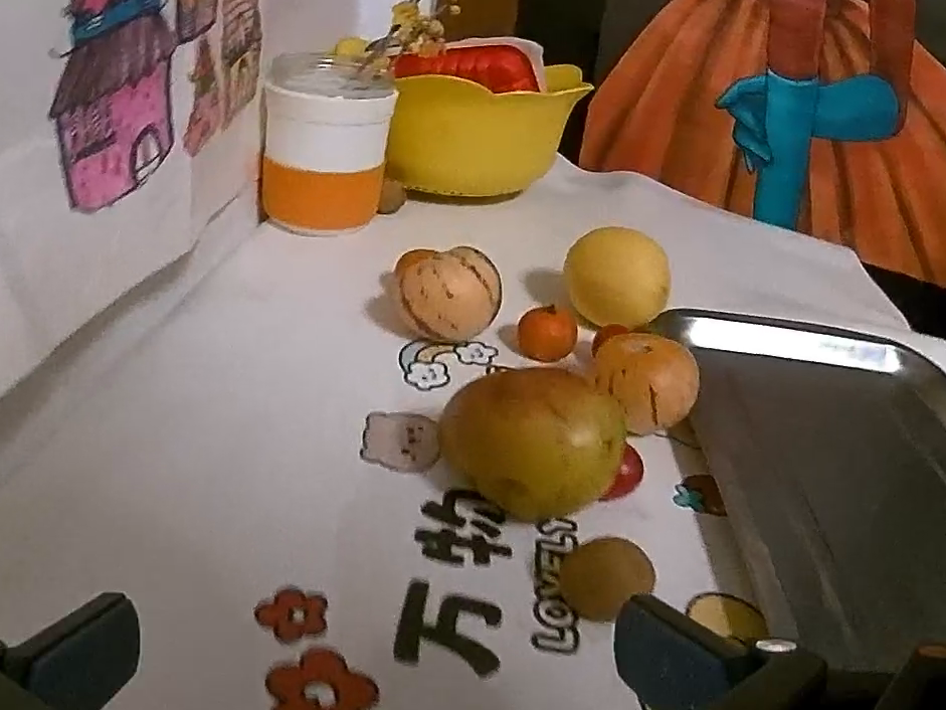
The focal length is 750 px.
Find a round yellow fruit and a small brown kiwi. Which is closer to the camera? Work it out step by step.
Round yellow fruit: pixel (617, 277), depth ≈ 36.3 cm
Small brown kiwi: pixel (607, 575), depth ≈ 21.5 cm
Depths: 21.5 < 36.3
Closer: small brown kiwi
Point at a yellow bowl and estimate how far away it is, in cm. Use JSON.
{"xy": [487, 126], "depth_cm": 47.1}
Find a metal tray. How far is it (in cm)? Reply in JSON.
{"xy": [874, 488], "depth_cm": 29.0}
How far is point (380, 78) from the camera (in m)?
0.431
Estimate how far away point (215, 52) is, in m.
0.326
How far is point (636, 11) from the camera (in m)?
0.745
